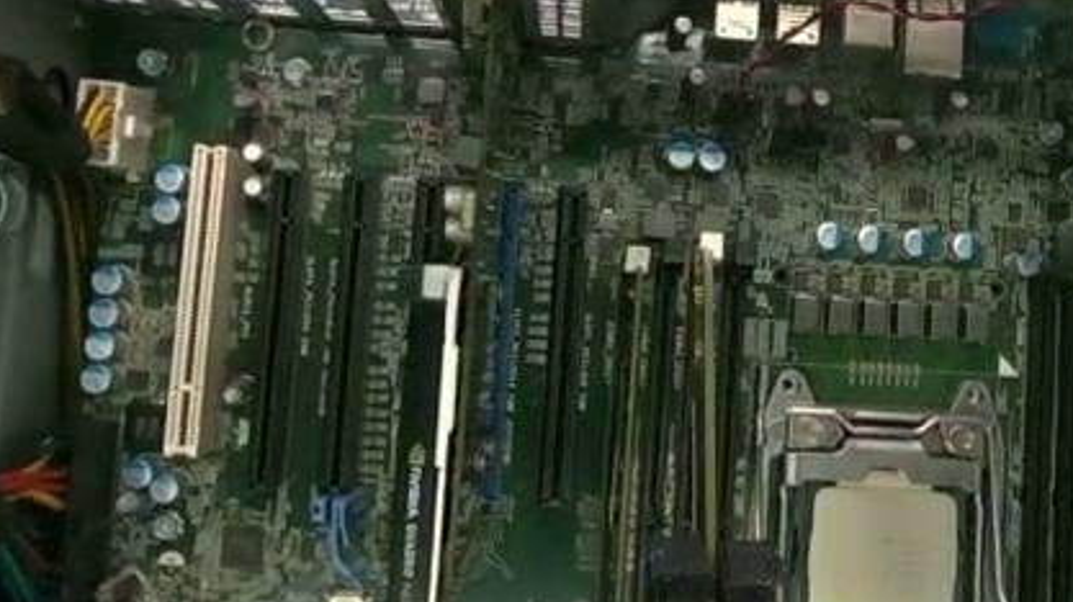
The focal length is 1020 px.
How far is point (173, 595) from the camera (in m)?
0.284
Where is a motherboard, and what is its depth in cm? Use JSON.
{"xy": [333, 438], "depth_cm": 28.7}
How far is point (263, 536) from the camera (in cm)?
28.7
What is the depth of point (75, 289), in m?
0.284
